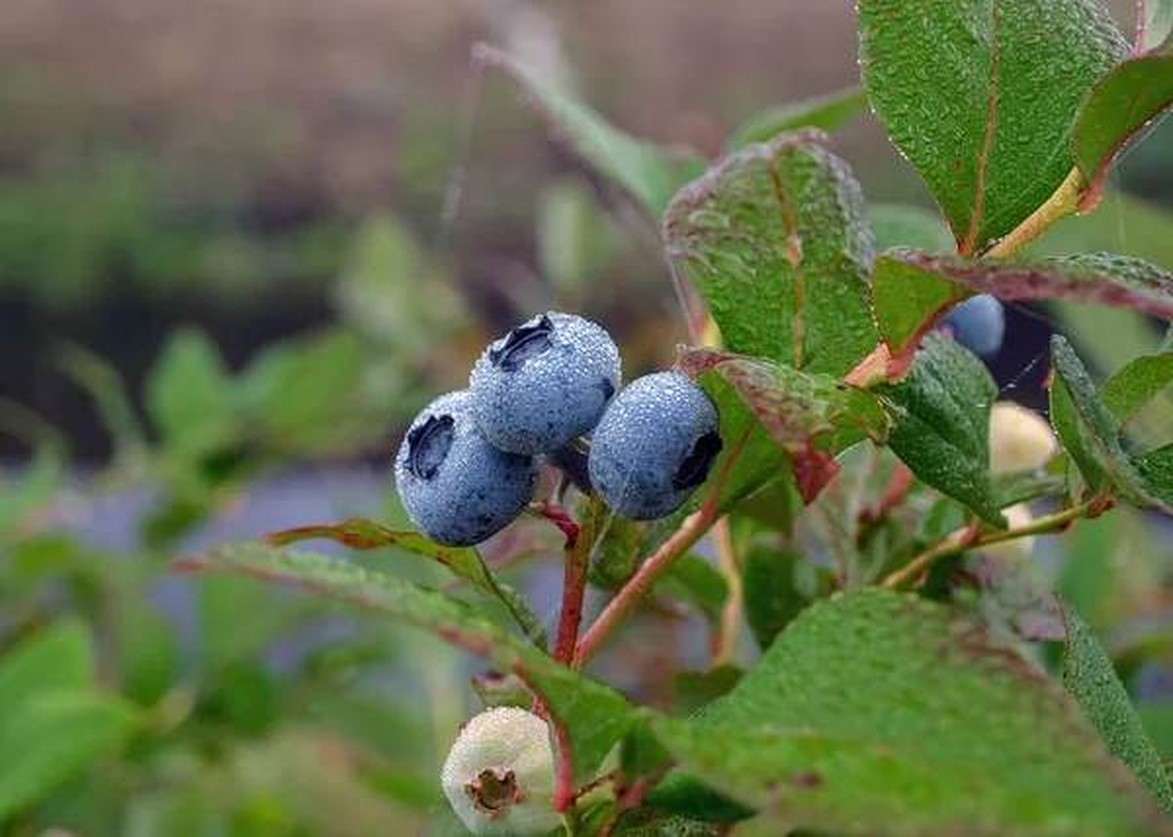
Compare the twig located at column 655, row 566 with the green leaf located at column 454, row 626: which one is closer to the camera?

The green leaf.

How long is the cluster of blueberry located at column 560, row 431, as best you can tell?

~3.3 centimetres.

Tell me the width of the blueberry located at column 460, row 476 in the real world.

~1.4 centimetres.

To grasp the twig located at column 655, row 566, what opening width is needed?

~0.2 centimetres.

